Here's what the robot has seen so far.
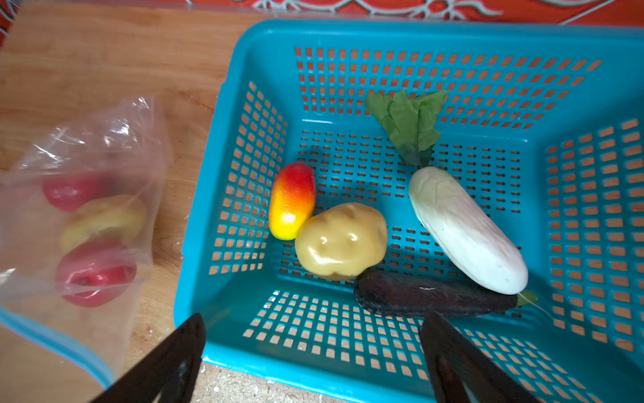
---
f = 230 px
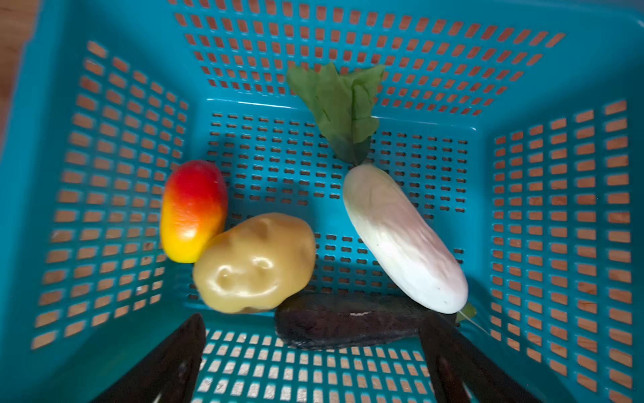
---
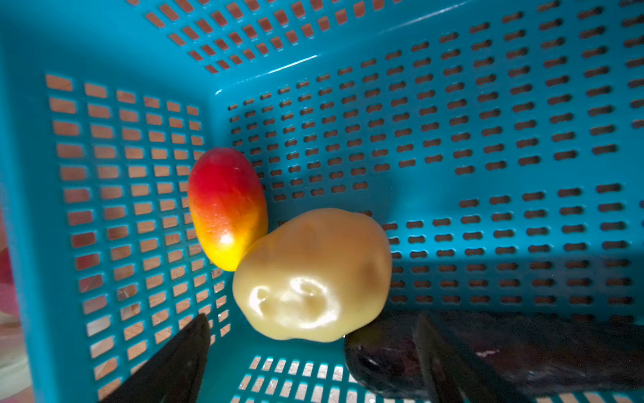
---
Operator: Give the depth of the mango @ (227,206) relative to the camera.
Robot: 13.6 cm
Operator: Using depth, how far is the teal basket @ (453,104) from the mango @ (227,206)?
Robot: 14.6 cm
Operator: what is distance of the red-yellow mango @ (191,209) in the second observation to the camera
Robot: 17.0 cm
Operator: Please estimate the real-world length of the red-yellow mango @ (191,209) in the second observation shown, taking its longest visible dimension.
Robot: 7.8 cm
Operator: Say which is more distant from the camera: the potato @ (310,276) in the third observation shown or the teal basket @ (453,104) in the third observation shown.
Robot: the teal basket
